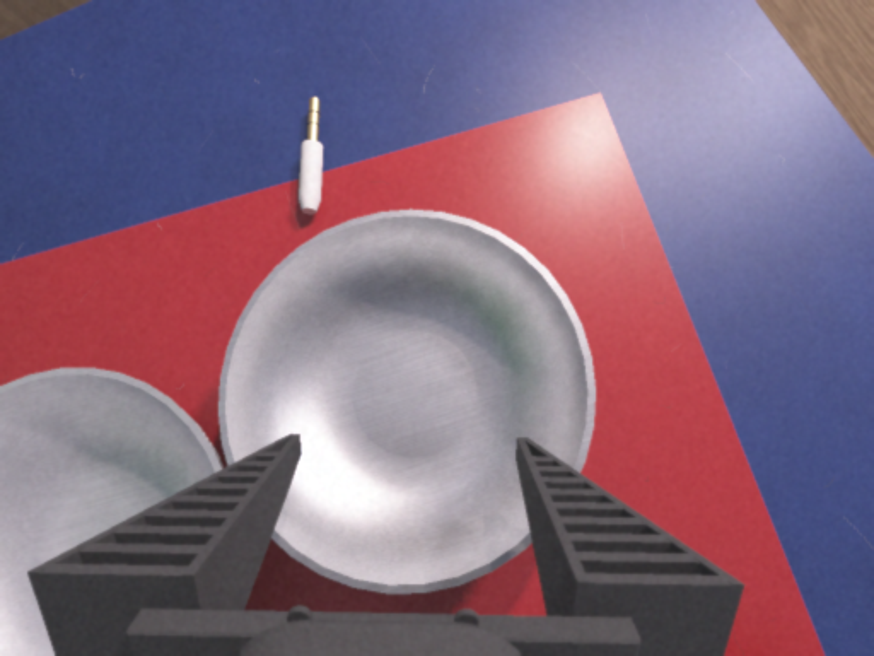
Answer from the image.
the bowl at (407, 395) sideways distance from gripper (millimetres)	4 to the left
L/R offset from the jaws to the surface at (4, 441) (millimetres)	195 to the left
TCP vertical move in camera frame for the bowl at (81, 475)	down
